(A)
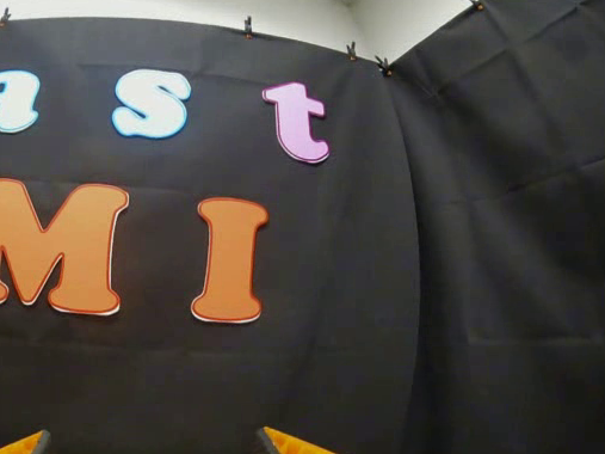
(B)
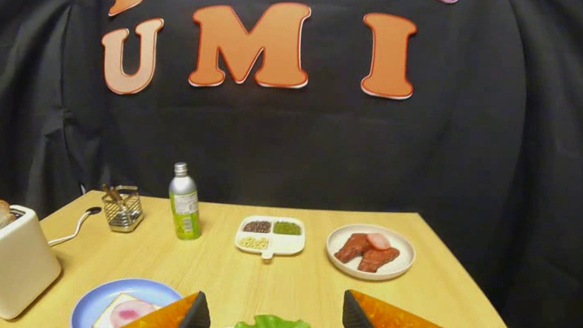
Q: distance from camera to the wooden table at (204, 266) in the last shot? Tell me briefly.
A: Close to 0.48 m.
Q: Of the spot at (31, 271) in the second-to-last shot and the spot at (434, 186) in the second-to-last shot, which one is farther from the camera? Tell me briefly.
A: The spot at (434, 186) in the second-to-last shot, I'd say.
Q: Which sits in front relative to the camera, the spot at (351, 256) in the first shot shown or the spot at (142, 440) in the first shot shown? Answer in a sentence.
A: The spot at (142, 440) in the first shot shown is in front.
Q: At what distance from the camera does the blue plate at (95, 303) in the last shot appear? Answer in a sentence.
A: The depth is 0.29 m.
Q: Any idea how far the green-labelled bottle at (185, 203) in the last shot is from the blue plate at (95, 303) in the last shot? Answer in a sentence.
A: I get 0.31 m.
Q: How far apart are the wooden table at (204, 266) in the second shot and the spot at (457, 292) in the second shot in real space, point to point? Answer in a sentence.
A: I get 0.51 m.
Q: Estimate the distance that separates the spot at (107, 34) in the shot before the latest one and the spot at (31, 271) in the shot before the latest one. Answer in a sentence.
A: That's roughly 0.83 m.
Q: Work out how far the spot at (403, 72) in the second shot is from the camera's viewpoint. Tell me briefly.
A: Maybe 0.71 m.
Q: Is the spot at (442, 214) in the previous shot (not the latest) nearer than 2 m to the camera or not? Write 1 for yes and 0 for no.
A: 1
